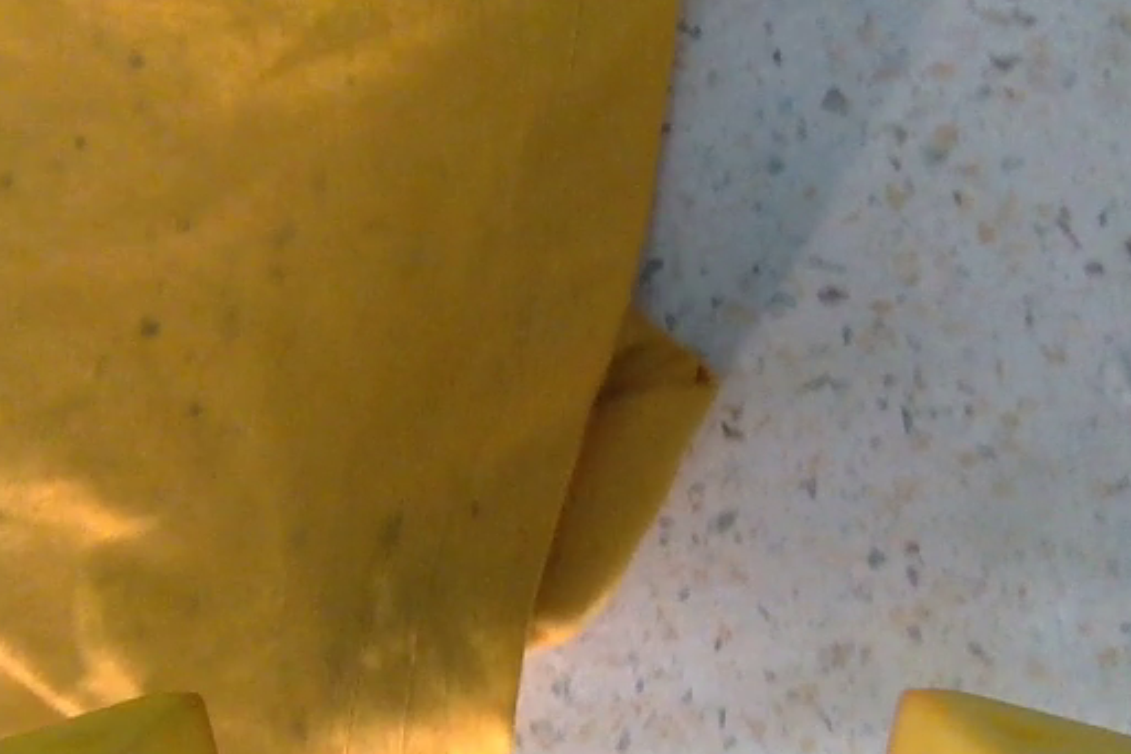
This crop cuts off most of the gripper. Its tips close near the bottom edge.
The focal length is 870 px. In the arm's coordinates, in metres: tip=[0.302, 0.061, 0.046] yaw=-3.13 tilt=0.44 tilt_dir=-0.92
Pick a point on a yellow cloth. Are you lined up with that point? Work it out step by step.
Yellow cloth: at (241, 186)
Going straight down, the gripper lands at: (615, 623)
Offset right in the picture ≈ -0.059 m
Offset up in the picture ≈ 0.067 m
Picture right, in the arm's axes = (cos(yaw), sin(yaw)) = (cos(-3.13), sin(-3.13)) = (-1.000, -0.012)
Picture up, in the arm's axes = (-sin(yaw), cos(yaw)) = (0.012, -1.000)
Move = offset right · picture right + offset up · picture up = -0.059 · (-1.000, -0.012) + 0.067 · (0.012, -1.000) = (0.060, -0.066) m
Target = tip + move = (0.302, 0.061) + (0.060, -0.066) = (0.362, -0.005) m
Distance to move = √(0.060² + (-0.066)²) = 0.089 m
Lined up (within 0.02 m)? 0.089 ≥ 0.02, so no
